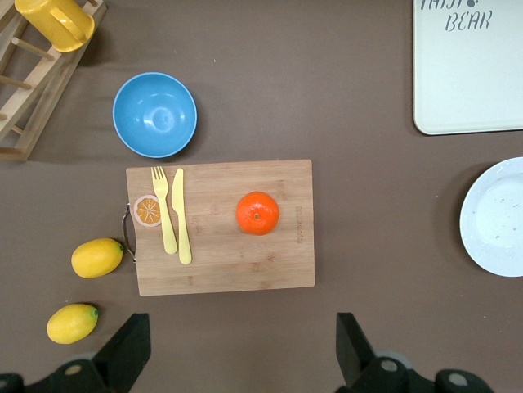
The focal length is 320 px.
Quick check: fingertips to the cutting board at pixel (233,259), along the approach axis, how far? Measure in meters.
About 0.413 meters.
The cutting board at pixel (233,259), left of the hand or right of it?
Left.
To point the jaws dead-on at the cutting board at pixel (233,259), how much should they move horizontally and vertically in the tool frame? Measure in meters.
Left by 0.047 meters and down by 0.084 meters.
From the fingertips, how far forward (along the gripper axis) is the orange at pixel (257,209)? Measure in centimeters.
About 35.4 centimeters.
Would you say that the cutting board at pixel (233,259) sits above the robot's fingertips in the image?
Yes.
